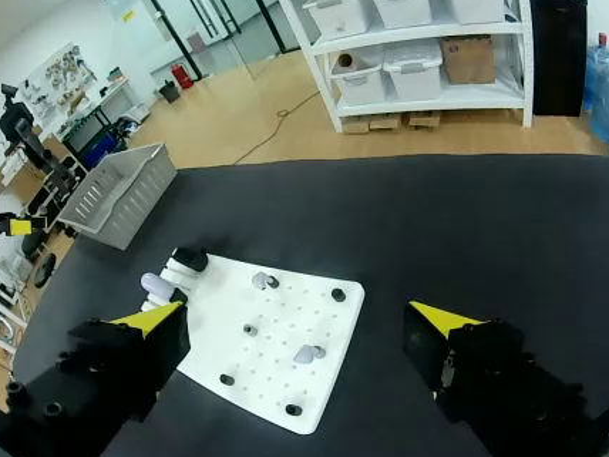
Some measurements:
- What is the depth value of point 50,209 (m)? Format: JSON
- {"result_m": 2.988}
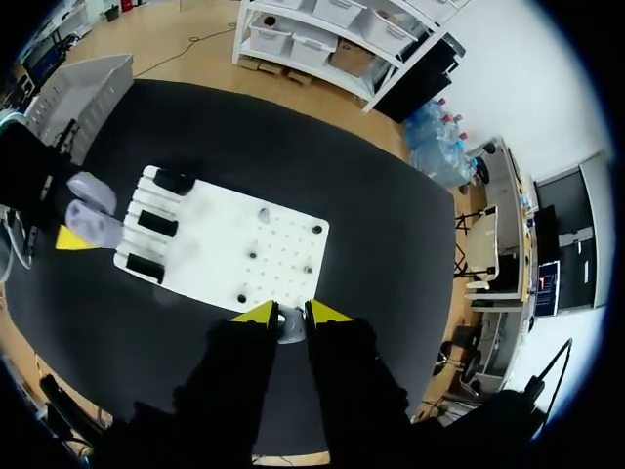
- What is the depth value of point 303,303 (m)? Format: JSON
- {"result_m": 0.285}
